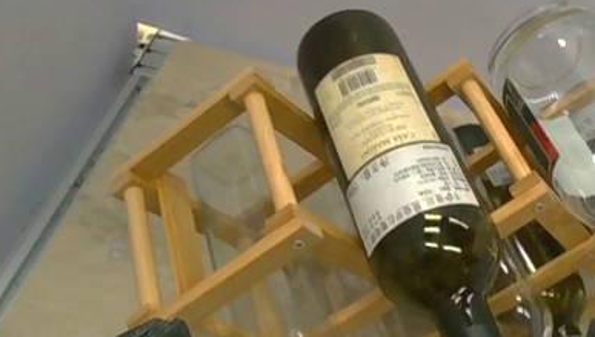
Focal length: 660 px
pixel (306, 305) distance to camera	409 millimetres.
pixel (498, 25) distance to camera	720 millimetres.
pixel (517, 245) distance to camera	468 millimetres.
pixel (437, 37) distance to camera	752 millimetres.
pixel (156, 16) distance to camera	841 millimetres.
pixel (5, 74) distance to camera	595 millimetres.
